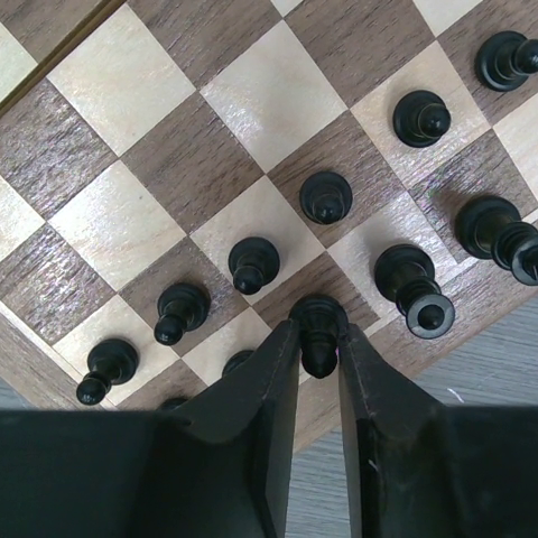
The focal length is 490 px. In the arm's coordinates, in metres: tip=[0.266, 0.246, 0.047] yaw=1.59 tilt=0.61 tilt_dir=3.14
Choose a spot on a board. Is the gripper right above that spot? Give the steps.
Board: pixel (148, 157)
Going straight down, the gripper lands at: (316, 333)
Error right in the image ≈ -0.048 m
Error up in the image ≈ 0.053 m
Image right, in the arm's axes = (cos(yaw), sin(yaw)) = (cos(1.59), sin(1.59)) = (-0.019, 1.000)
Image up, in the arm's axes = (-sin(yaw), cos(yaw)) = (-1.000, -0.019)
Move = error right × image right + error up × image up = -0.048 × (-0.019, 1.000) + 0.053 × (-1.000, -0.019) = (-0.052, -0.049) m
New position = tip + move = (0.266, 0.246) + (-0.052, -0.049) = (0.214, 0.197) m
Distance to move = √((-0.052)² + (-0.049)²) = 0.071 m
Lined up (within 0.02 m)? 0.071 ≥ 0.02, so no
